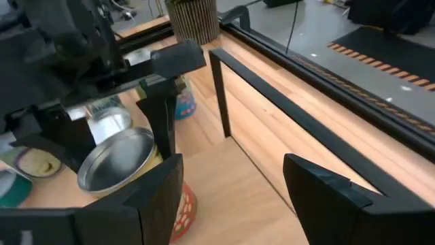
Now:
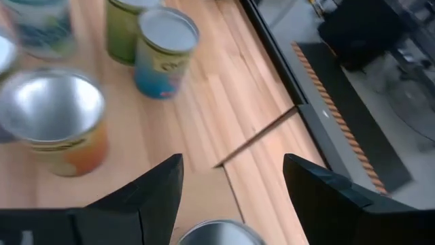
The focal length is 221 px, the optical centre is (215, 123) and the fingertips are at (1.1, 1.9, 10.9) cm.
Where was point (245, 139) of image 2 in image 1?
[260, 119]
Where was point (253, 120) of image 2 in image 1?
[263, 105]
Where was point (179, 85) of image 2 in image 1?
[194, 103]
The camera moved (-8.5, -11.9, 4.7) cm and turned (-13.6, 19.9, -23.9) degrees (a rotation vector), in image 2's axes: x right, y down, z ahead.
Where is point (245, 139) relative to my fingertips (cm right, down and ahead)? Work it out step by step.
In image 1: (260, 119)
Lens distortion: small
With the camera's turn undone = (260, 119) rotated by (13.6, -19.9, 23.9) degrees = (193, 70)
Parallax in y = 70 - 139 = -69 px
Pixels from centre = 70 - 123 = -53 px
Depth = (focal length · move down - pixels from centre · move ahead) / parallax = (221 · (-11.9) - (-53) · 4.7) / (-69) = (-2629.9 - (-249.1)) / (-69) = -2380.8 / (-69) = 34.5 cm
Right of the camera = (x - centre x) · depth / focal length = (245 - 215) · 34.5 / 221 = 4.7 cm
Down from the camera = (y - centre y) · depth / focal length = (139 - 123) · 34.5 / 221 = 2.5 cm
Offset = (right, down, depth) - fingertips = (4.7, 2.5, 34.5) - (1.1, 1.9, 10.9) = (3.6, 0.6, 23.6) cm
Between the fingers? no
